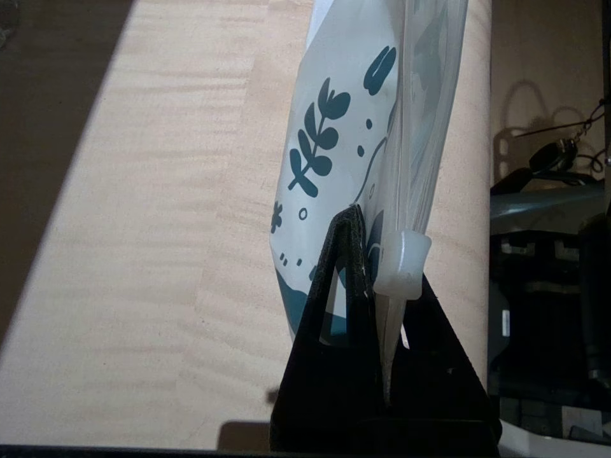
<question>Does pixel (260,95) lie farther from the camera than pixel (281,249)?</question>
<answer>Yes.</answer>
<question>quick check: pixel (272,266) or pixel (145,34) closer to cam? Use a full sentence.</question>
<answer>In the comparison between pixel (272,266) and pixel (145,34), the closer to the camera is pixel (272,266).</answer>
<question>depth from camera for pixel (15,308)
Measure in inches. No need to be exact. Use a full sentence.</question>
<answer>By my estimate, pixel (15,308) is 7 inches from the camera.</answer>
